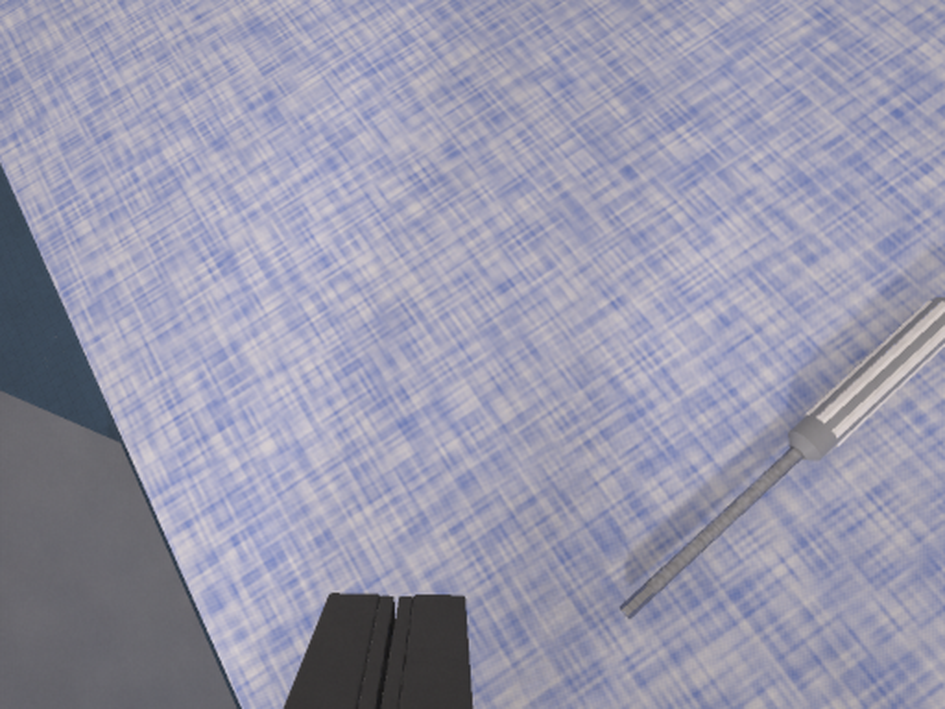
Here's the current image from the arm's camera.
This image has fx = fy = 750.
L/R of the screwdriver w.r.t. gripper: Right.
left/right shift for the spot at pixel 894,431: Right 0.138 metres.
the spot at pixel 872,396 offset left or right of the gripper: Right 0.127 metres.
